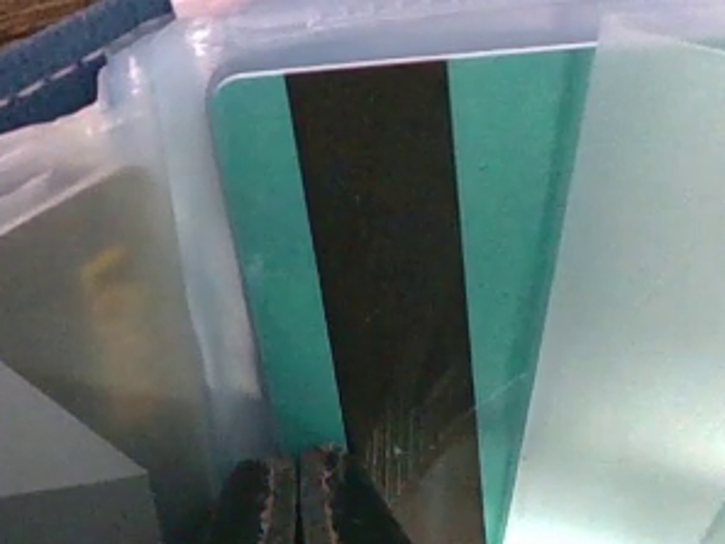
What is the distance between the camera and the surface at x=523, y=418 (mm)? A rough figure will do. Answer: It's about 96 millimetres away.
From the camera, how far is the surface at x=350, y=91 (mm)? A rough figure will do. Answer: Estimated at 73 millimetres.
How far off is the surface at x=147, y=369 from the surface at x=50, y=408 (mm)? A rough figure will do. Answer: Close to 9 millimetres.
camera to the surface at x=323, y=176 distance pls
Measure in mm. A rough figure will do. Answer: About 77 millimetres.
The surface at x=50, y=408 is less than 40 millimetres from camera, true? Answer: No.
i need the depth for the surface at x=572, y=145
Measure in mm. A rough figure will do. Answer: 79 millimetres from the camera.
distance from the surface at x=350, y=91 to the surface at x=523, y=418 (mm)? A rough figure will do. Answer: Roughly 40 millimetres.
